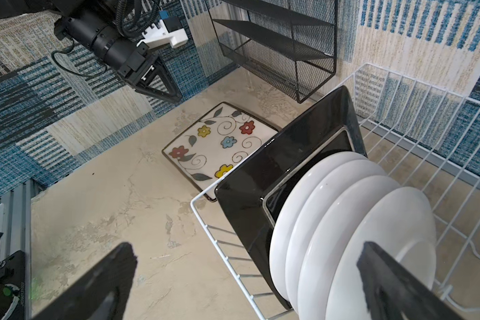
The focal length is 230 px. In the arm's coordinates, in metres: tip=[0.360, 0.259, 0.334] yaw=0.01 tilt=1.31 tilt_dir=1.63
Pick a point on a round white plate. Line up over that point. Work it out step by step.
Round white plate: at (351, 207)
Going straight down, the gripper lands: below the image
Gap right in the image ≈ 0.086 m
Gap up in the image ≈ 0.086 m
Image right, in the arm's axes = (cos(yaw), sin(yaw)) = (cos(0.01), sin(0.01)) = (1.000, 0.010)
Image up, in the arm's axes = (-sin(yaw), cos(yaw)) = (-0.010, 1.000)
Move = gap right × image right + gap up × image up = 0.086 × (1.000, 0.010) + 0.086 × (-0.010, 1.000) = (0.085, 0.087) m
Target = tip + move = (0.360, 0.259) + (0.085, 0.087) = (0.445, 0.346) m
Length of the move = √(0.085² + 0.087²) = 0.122 m
Lined up to begin with (within 0.02 m)? 0.122 ≥ 0.02, so no
